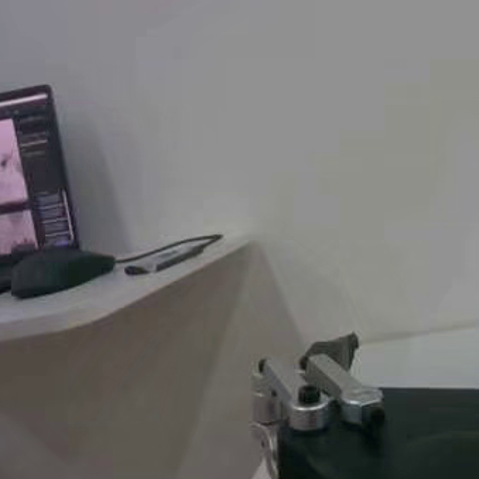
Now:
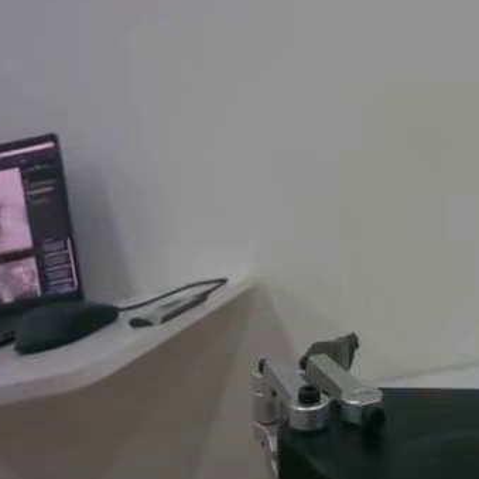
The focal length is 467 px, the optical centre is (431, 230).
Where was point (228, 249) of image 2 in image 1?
[224, 206]
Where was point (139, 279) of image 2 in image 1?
[135, 233]
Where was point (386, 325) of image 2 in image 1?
[380, 285]
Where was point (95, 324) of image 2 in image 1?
[91, 272]
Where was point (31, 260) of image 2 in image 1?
[27, 213]
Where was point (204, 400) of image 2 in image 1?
[200, 356]
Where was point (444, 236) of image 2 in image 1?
[440, 198]
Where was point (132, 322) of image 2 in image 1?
[127, 270]
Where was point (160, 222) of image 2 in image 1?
[156, 178]
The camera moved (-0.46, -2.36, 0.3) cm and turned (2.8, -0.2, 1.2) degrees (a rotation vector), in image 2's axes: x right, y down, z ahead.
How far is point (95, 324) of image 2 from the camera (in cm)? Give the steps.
Match in image 1: (91, 272)
Lens distortion: too large to triangulate
Depth ≈ 51.7 cm
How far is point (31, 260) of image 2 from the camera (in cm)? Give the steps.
Match in image 1: (27, 213)
Lens distortion: too large to triangulate
Depth ≈ 68.3 cm
